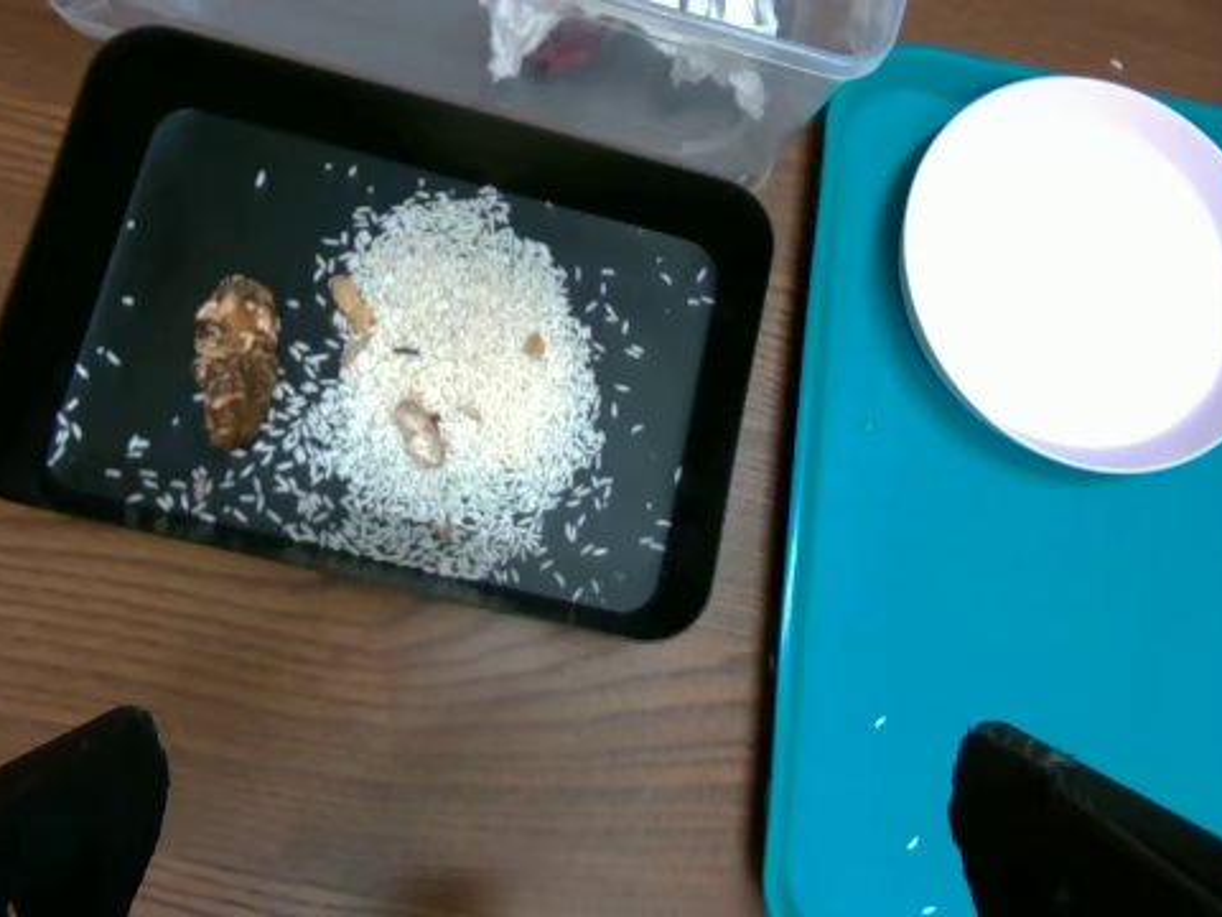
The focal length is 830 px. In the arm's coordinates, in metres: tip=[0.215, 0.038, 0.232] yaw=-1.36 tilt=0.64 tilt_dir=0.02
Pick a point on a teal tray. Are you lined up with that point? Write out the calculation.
Teal tray: pixel (1032, 594)
Where the gripper would land if lowered straight down: (477, 644)
Gap right in the image ≈ 0.243 m
Gap up in the image ≈ 0.021 m
Image right, in the arm's axes = (cos(yaw), sin(yaw)) = (cos(-1.36), sin(-1.36)) = (0.209, -0.978)
Image up, in the arm's axes = (-sin(yaw), cos(yaw)) = (0.978, 0.209)
Move = gap right × image right + gap up × image up = 0.243 × (0.209, -0.978) + 0.021 × (0.978, 0.209) = (0.071, -0.233) m
New position = tip + move = (0.215, 0.038) + (0.071, -0.233) = (0.286, -0.195) m
Length of the move = √(0.071² + (-0.233)²) = 0.244 m
Lined up (within 0.02 m)? 0.244 ≥ 0.02, so no
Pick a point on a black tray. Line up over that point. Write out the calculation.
Black tray: pixel (199, 115)
Where the gripper would land if lowered straight down: (477, 644)
Gap right in the image ≈ -0.121 m
Gap up in the image ≈ 0.216 m
Image right, in the arm's axes = (cos(yaw), sin(yaw)) = (cos(-1.36), sin(-1.36)) = (0.209, -0.978)
Image up, in the arm's axes = (-sin(yaw), cos(yaw)) = (0.978, 0.209)
Move = gap right × image right + gap up × image up = -0.121 × (0.209, -0.978) + 0.216 × (0.978, 0.209) = (0.186, 0.163) m
New position = tip + move = (0.215, 0.038) + (0.186, 0.163) = (0.401, 0.201) m
Length of the move = √(0.186² + 0.163²) = 0.247 m
Already lined up (within 0.02 m)? 0.247 ≥ 0.02, so no
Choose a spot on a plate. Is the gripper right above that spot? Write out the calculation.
Plate: pixel (1095, 278)
Where the gripper would land if lowered straight down: (477, 644)
Gap right in the image ≈ 0.285 m
Gap up in the image ≈ 0.168 m
Image right, in the arm's axes = (cos(yaw), sin(yaw)) = (cos(-1.36), sin(-1.36)) = (0.209, -0.978)
Image up, in the arm's axes = (-sin(yaw), cos(yaw)) = (0.978, 0.209)
Move = gap right × image right + gap up × image up = 0.285 × (0.209, -0.978) + 0.168 × (0.978, 0.209) = (0.224, -0.244) m
New position = tip + move = (0.215, 0.038) + (0.224, -0.244) = (0.439, -0.206) m
Length of the move = √(0.224² + (-0.244)²) = 0.331 m
Lined up (within 0.02 m)? 0.331 ≥ 0.02, so no
